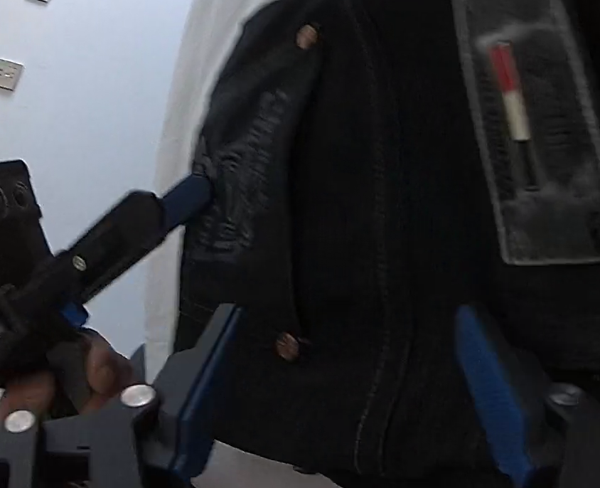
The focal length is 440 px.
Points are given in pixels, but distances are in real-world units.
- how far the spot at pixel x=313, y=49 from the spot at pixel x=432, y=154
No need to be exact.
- 0.09 metres
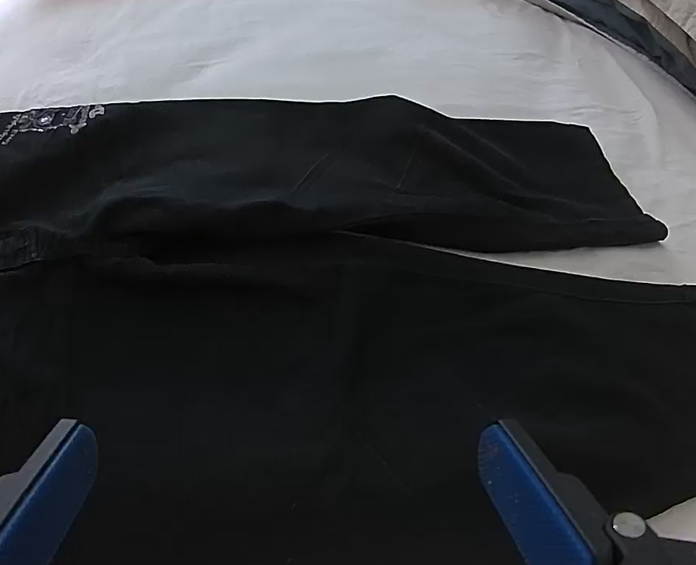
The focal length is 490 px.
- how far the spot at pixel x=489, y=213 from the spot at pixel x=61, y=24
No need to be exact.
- 0.74 metres
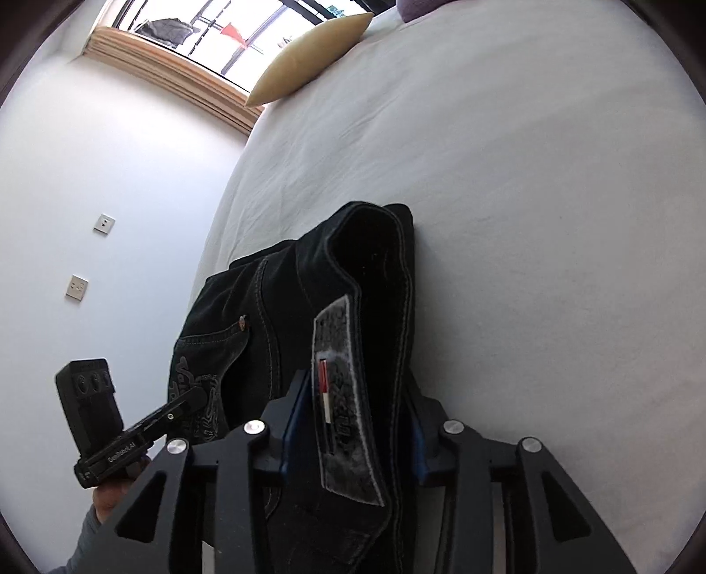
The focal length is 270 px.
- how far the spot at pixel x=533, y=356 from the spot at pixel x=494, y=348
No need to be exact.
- 0.02 metres
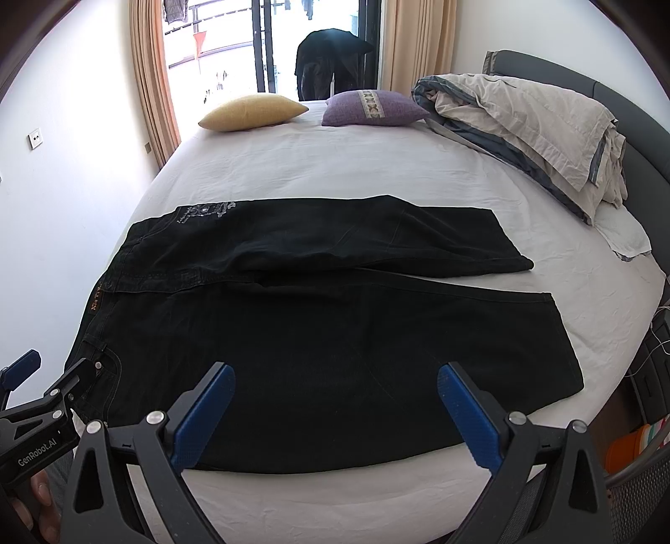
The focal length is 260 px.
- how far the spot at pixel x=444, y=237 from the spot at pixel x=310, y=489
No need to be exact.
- 0.45 metres
